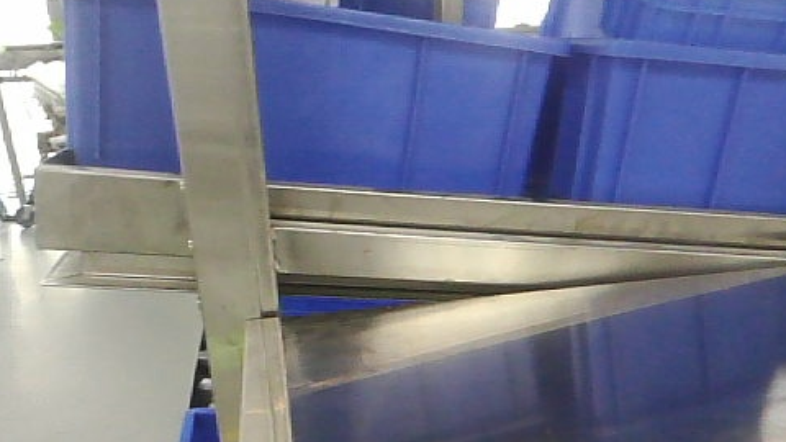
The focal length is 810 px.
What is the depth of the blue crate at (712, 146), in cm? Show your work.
True size ≈ 14.0 cm
Edge pixels: (706, 207), (722, 50)
Size in the image = √((722 − 706)² + (207 − 50)²) = 158 px
Depth = focal length × true size ÷ size in the image = 810 × 14.0 ÷ 158 = 71.8 cm
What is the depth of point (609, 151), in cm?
74.3
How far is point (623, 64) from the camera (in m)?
0.712
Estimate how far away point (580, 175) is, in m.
0.764
